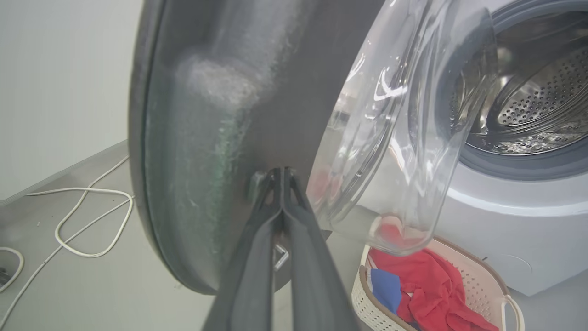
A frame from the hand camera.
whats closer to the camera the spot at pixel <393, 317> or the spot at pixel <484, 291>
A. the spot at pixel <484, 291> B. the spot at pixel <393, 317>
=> B.
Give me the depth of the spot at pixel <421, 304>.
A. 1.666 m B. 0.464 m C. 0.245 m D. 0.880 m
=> B.
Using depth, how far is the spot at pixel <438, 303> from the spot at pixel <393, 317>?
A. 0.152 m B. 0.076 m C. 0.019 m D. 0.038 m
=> A.
